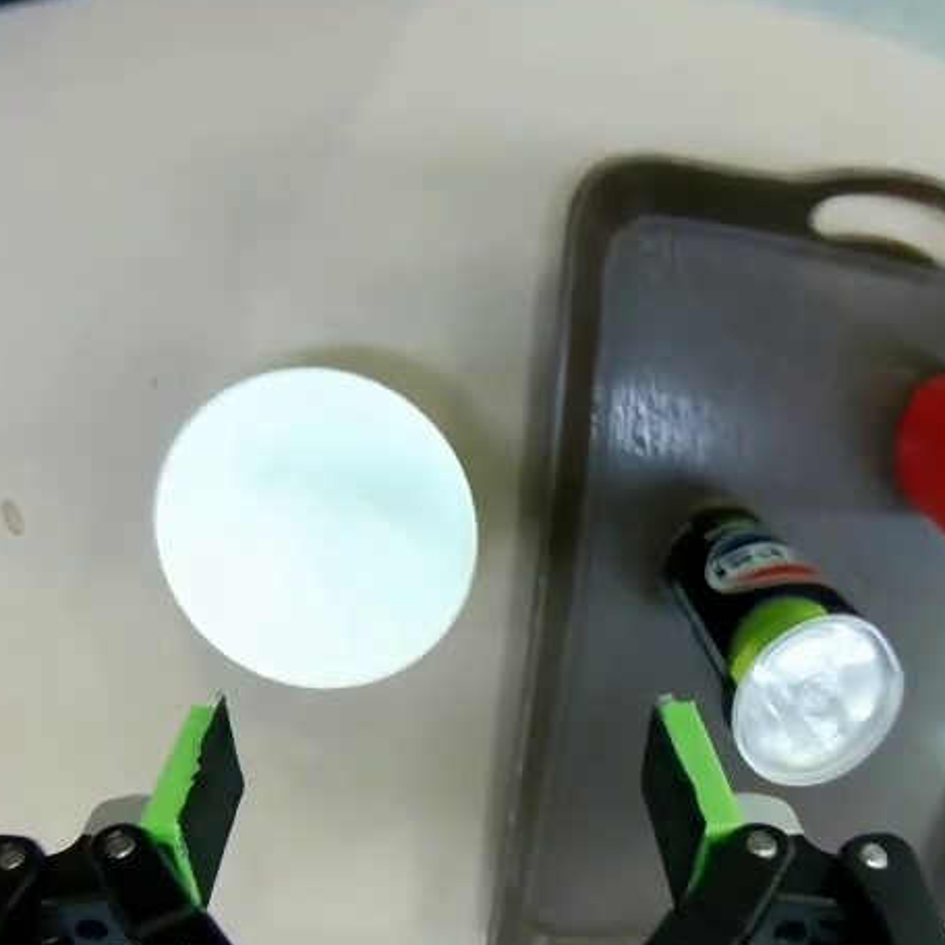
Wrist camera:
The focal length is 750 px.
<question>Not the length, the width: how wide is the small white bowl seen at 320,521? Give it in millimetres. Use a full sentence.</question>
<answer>The span of the small white bowl seen at 320,521 from edge to edge is 111 millimetres.</answer>
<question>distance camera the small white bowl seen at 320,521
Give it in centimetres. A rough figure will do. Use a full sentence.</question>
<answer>From where the picture was taken, the small white bowl seen at 320,521 is about 25 centimetres away.</answer>
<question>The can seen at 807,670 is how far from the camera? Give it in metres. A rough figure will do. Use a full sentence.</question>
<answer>The can seen at 807,670 is at a depth of 0.18 metres.</answer>
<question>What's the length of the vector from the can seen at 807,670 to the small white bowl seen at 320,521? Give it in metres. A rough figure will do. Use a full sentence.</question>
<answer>From the can seen at 807,670 to the small white bowl seen at 320,521 it is 0.16 metres.</answer>
